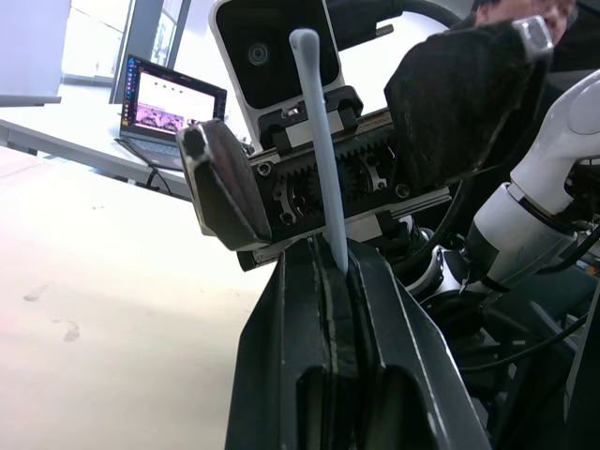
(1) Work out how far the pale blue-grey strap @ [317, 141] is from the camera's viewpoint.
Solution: around 7.3 cm
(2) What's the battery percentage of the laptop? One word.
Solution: Unknown
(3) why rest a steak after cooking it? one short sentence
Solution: Resting lets the juices redistribute so less runs out when you cut it.
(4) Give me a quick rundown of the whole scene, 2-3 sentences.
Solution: Dark gripper fingers at the bottom hold a thin, pale blue-grey strip upright in front of another gripper with exposed gear teeth, next to a white robot arm. A pale tabletop fills the left side. An open laptop sits on a table further back, near some windows.
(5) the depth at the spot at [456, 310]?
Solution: around 29.9 cm
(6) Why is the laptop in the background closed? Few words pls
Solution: It's not, it's open and on.
